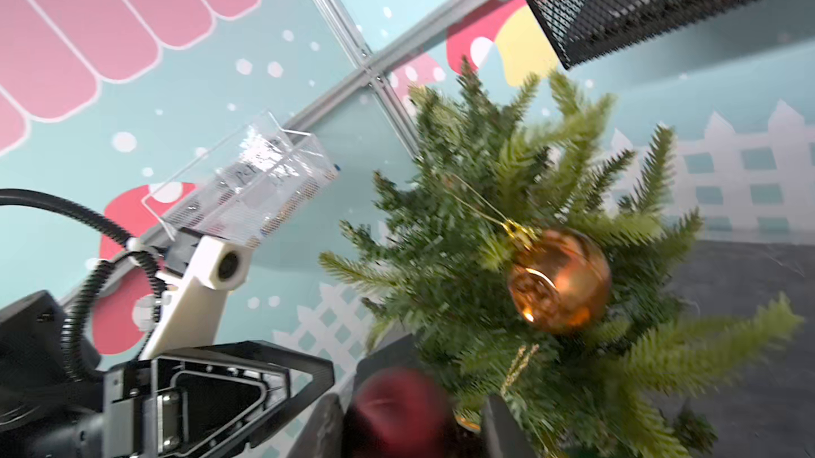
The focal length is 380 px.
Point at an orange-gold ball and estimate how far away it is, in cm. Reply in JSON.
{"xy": [558, 279], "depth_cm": 17.1}
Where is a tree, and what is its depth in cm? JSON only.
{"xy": [607, 418], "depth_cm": 20.2}
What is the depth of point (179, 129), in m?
0.653
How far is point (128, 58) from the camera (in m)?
0.614
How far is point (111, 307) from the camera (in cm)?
60.5
